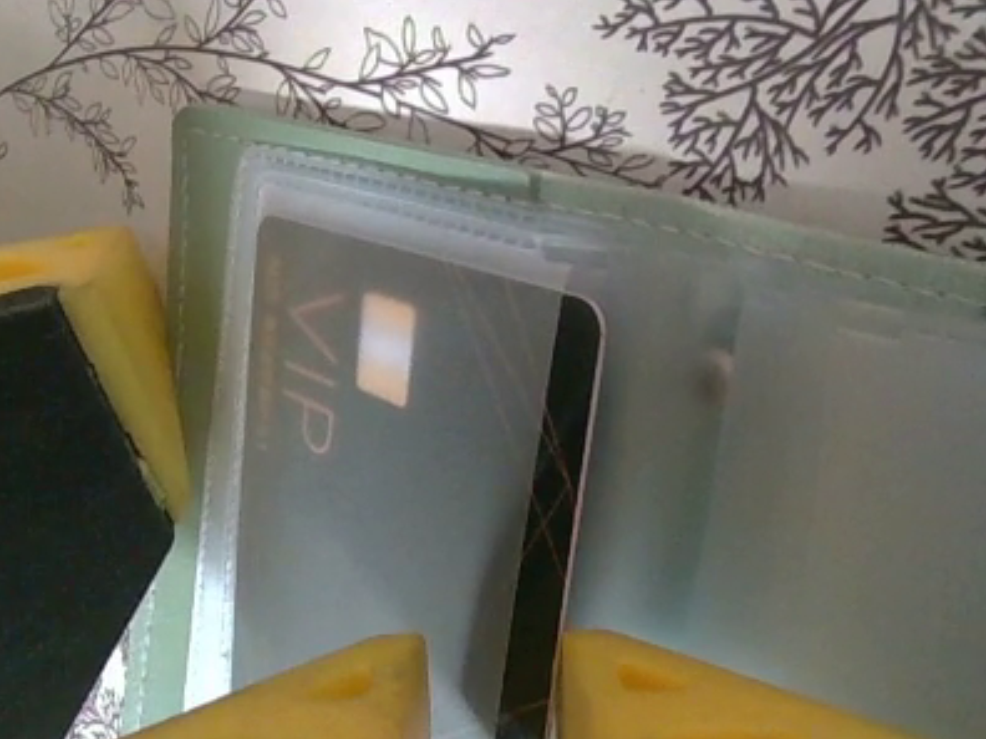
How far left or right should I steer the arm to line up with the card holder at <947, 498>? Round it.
Right 4cm
